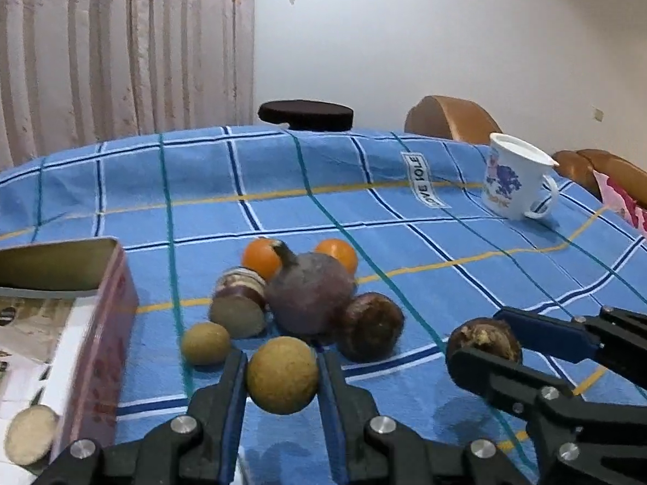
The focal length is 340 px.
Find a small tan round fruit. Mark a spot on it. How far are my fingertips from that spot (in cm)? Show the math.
Where the fingertips would meet: at (277, 362), depth: about 13.1 cm
Small tan round fruit: at (282, 370), depth: about 10.6 cm
Ahead = object depth - fingertip depth = 10.6 - 13.1 = -2.5 cm
Right of the fingertips: about 0.2 cm
Down from the fingertips: about -0.4 cm
Straight-line distance = sqrt(ahead^2 + right^2 + down^2) = sqrt((-2.5)^2 + 0.2^2 + (-0.4)^2) = 2.5 cm
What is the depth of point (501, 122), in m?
2.134
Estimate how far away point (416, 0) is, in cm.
173.6
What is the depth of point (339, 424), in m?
0.080
